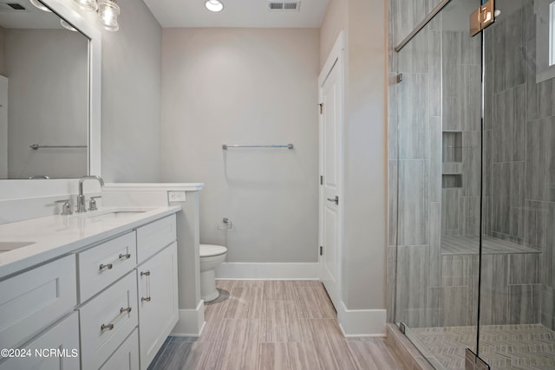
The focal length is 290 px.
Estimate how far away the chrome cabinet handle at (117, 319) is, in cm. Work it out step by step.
Opposite edges: (100, 329), (132, 308)
Actual size ≈ 14.5 cm
Size in the image = √((132 - 100)² + (329 - 308)²) = 38 px
Depth = focal length × actual size / size in the image = 290 × 14.5 / 38 = 110.7 cm
